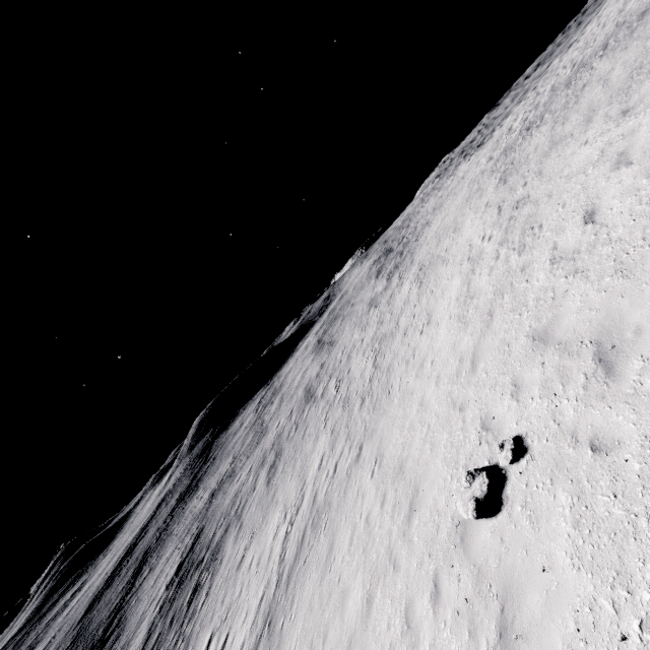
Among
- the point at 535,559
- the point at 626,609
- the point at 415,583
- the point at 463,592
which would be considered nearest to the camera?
the point at 626,609

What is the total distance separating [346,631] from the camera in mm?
8914

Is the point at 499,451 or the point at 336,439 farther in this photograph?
the point at 336,439

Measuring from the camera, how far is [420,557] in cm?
728

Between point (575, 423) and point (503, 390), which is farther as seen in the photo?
point (503, 390)

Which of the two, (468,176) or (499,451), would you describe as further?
(468,176)

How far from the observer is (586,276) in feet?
21.0

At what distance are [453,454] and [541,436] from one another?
2771 millimetres

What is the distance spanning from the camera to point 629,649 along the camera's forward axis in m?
3.23

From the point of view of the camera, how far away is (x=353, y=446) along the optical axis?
1603 cm

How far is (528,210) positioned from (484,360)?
5.89 meters

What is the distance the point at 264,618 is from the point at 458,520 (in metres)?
14.7

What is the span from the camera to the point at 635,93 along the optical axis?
814 centimetres

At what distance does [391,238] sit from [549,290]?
59.1 meters

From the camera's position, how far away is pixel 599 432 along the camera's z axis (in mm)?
4586

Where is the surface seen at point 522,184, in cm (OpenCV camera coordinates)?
(794, -565, 1306)

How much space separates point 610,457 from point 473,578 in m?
3.17

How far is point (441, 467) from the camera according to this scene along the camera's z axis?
8.20 metres

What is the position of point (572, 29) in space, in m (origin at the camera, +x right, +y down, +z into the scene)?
(42.14, -50.27, 55.38)

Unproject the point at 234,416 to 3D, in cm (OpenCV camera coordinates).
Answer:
(-2229, 2254, 7969)

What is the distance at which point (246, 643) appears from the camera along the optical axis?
52.8ft

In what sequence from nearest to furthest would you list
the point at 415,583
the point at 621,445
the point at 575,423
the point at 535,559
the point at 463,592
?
1. the point at 621,445
2. the point at 535,559
3. the point at 575,423
4. the point at 463,592
5. the point at 415,583

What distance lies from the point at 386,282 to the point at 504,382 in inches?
1082
